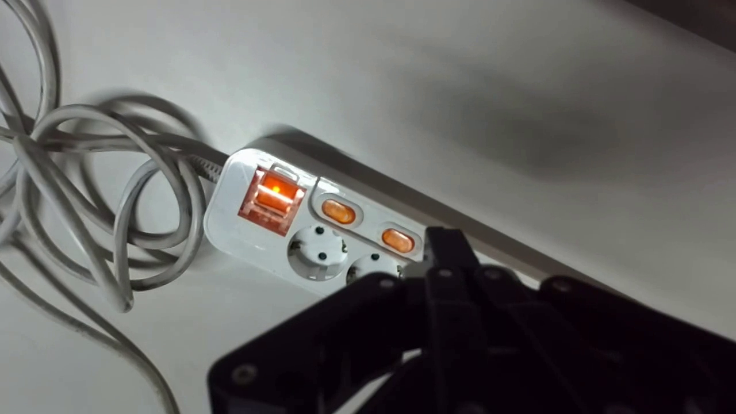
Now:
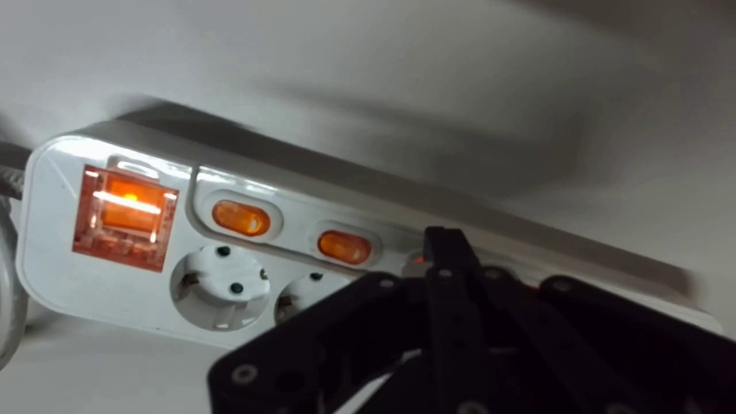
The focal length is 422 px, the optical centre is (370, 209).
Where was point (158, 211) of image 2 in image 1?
[291, 200]
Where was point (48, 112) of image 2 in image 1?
[228, 127]
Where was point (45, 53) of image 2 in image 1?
[236, 93]
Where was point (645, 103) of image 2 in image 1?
[620, 178]
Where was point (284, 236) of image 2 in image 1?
[362, 227]
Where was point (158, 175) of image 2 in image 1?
[297, 178]
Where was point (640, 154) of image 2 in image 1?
[613, 212]
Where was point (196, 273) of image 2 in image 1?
[300, 242]
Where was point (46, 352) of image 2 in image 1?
[187, 278]
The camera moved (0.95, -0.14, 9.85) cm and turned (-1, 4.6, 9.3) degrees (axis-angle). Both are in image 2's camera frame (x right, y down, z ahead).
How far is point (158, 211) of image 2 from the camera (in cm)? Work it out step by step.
Same point in image 1: (291, 200)
Lens distortion: small
Without the rotation = (291, 200) rotated by (1, -4.6, -9.3) degrees = (254, 208)
Disparity in x = 254 - 158 = 96 px
Pixels from centre = 254 - 370 = -116 px
Depth = (focal length * move right - pixels from centre * move ahead) / disparity = (422 * 0.95 - (-116) * 9.85) / 96 = (400.9 - (-1142.6)) / 96 = 1543.5 / 96 = 16.1 cm
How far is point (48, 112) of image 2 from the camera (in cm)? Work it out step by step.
Same point in image 1: (228, 127)
Lens distortion: small
Without the rotation = (228, 127) rotated by (1, -4.6, -9.3) degrees = (176, 144)
Disparity in x = 176 - 48 = 128 px
Pixels from centre = 176 - 370 = -194 px
Depth = (focal length * move right - pixels from centre * move ahead) / disparity = (422 * 0.95 - (-194) * 9.85) / 128 = (400.9 - (-1910.9)) / 128 = 2311.8 / 128 = 18.1 cm
